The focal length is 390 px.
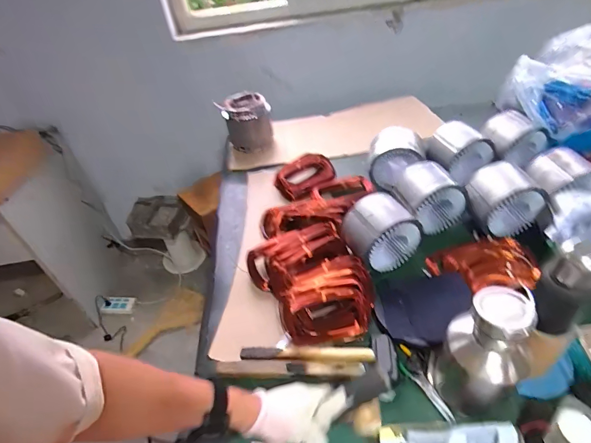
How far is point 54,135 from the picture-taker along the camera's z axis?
1.707 m

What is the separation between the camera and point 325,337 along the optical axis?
0.792 meters

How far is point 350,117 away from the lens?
1.425 meters

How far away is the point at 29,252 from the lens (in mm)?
1654

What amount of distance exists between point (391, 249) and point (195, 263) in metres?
1.348

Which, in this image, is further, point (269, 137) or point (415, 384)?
point (269, 137)

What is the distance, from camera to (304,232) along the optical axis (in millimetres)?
935

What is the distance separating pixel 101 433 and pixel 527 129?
1.185m

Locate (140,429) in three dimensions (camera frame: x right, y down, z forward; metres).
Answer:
(-0.183, 0.245, 0.456)

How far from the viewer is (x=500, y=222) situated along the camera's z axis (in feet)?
3.044

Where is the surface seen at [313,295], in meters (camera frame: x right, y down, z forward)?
(0.037, 0.149, 0.776)

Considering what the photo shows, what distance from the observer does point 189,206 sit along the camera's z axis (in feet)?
5.471

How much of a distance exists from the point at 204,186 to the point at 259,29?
664 mm

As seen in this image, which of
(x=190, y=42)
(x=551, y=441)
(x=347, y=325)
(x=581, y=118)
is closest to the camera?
(x=551, y=441)

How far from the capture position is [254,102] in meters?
1.287

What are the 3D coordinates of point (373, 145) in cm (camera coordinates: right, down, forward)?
(22.4, -21.9, 111.1)

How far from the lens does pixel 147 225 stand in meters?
1.770

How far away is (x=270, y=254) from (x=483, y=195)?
1.708 feet

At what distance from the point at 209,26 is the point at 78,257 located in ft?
4.403

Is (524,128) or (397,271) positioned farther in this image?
(524,128)

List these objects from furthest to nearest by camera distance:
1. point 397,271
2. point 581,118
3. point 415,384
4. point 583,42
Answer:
point 583,42
point 581,118
point 397,271
point 415,384

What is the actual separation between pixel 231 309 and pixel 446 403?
47.1 centimetres

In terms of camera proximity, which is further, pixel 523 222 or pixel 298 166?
pixel 298 166
